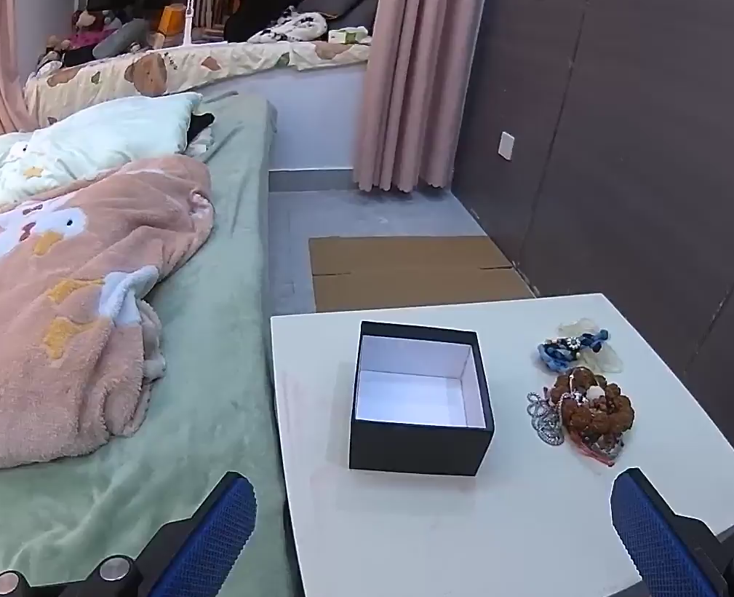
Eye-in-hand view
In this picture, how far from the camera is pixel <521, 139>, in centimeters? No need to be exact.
Approx. 139 cm.
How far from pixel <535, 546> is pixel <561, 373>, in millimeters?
Approx. 210 mm.
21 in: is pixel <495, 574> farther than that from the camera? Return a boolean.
False
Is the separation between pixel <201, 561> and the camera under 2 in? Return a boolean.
False
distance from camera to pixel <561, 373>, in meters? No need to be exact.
Approx. 0.44 m.
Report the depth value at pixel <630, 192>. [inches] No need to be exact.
Approx. 36 in.
